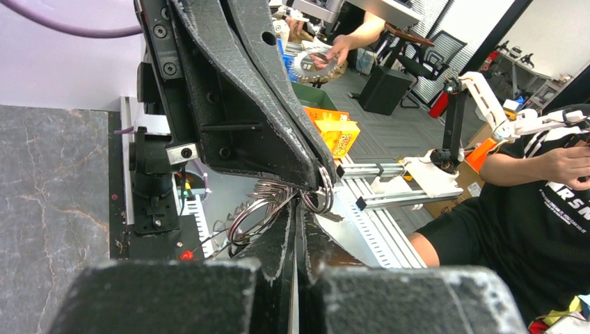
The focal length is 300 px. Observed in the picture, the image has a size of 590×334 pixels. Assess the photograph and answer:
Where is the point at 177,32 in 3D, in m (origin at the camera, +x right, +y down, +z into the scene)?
(-0.060, -0.066, 0.145)

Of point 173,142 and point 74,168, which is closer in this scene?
point 173,142

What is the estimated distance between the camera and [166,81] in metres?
0.159

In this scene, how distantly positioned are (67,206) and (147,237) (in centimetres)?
13.8

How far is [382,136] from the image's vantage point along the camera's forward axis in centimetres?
291.1

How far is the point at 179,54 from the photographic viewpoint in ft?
0.490

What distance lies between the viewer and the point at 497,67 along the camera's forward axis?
4.082 m

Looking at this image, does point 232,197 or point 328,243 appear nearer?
point 328,243

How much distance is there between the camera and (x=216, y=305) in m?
0.030

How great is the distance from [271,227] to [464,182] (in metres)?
2.190

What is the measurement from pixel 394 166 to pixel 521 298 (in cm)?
51.9

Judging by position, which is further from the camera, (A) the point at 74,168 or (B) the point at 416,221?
(B) the point at 416,221

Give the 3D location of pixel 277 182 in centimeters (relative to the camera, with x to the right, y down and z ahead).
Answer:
(-1.0, 0.7, 13.5)

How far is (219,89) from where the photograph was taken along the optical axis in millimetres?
160

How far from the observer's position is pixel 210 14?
5.55 inches

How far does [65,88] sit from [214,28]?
70.0 centimetres

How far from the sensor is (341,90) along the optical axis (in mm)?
3401
